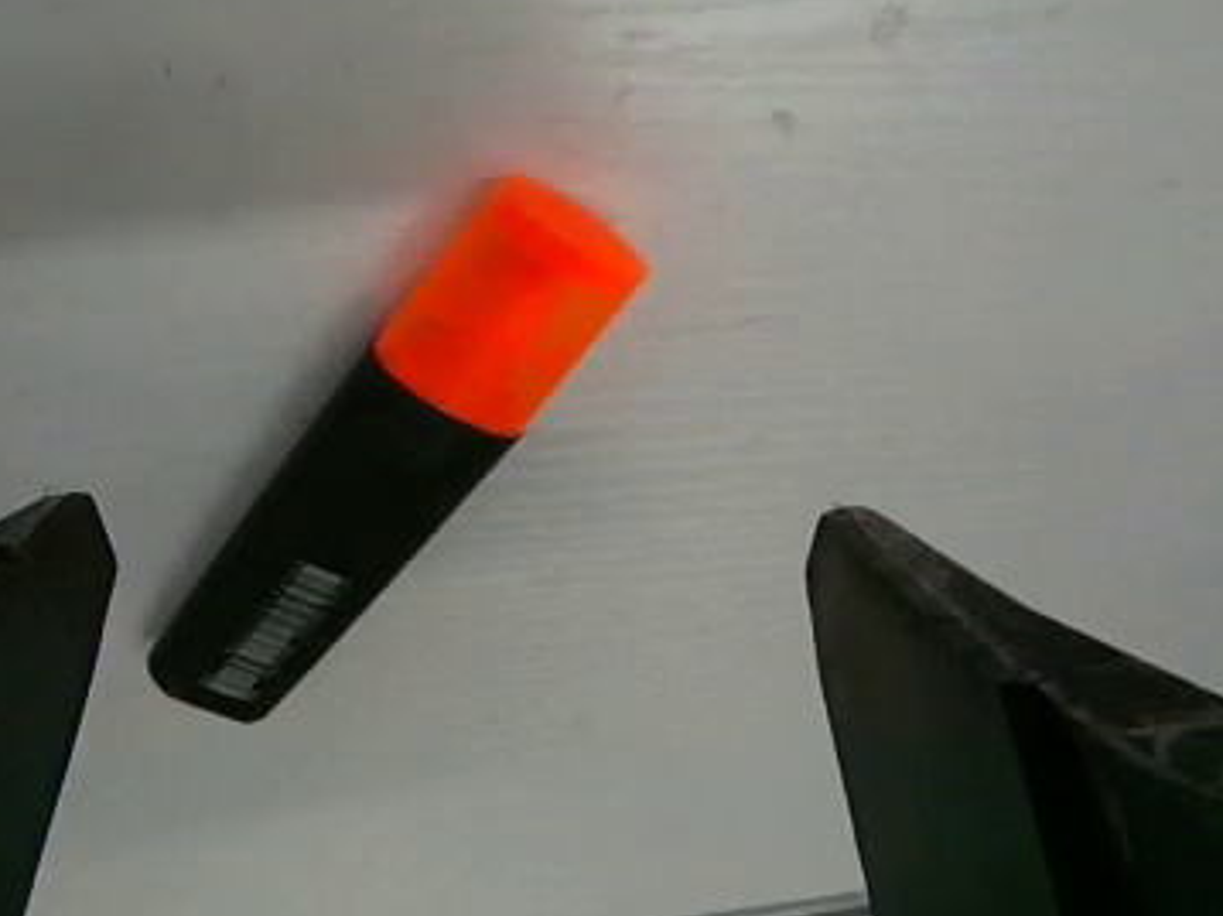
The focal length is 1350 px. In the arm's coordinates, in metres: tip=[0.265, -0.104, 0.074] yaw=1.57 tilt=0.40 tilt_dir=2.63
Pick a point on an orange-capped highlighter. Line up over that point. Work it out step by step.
Orange-capped highlighter: pixel (483, 336)
Where the gripper would land: (397, 330)
Gap right in the picture: about 0.012 m
Gap up in the picture: about 0.000 m
Picture right, in the arm's axes = (cos(yaw), sin(yaw)) = (cos(1.57), sin(1.57)) = (0.001, 1.000)
Picture up, in the arm's axes = (-sin(yaw), cos(yaw)) = (-1.000, 0.001)
Move = gap right * picture right + gap up * picture up = 0.012 * (0.001, 1.000) + 0.000 * (-1.000, 0.001) = (0.000, 0.012) m
Target = tip + move = (0.265, -0.104) + (0.000, 0.012) = (0.265, -0.092) m
Distance to move = sqrt(0.000^2 + 0.012^2) = 0.012 m
Lined up already (within 0.02 m)? 0.012 < 0.02, so yes
